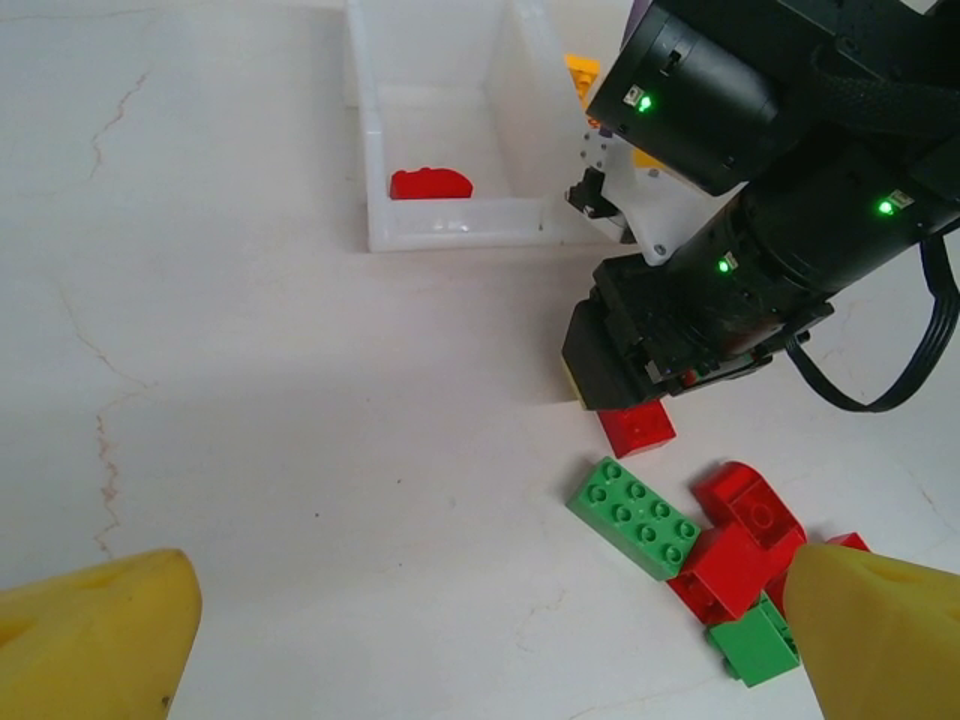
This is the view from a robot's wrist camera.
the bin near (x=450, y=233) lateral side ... Left.
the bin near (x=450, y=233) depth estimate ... 0.345 m.
